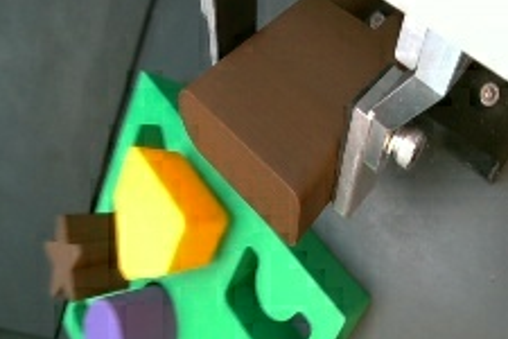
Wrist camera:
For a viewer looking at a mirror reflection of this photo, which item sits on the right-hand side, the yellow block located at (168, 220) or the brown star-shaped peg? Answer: The brown star-shaped peg.
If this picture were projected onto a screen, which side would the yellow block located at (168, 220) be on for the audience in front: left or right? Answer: Left.
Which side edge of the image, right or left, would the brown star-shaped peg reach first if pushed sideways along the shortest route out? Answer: Left.
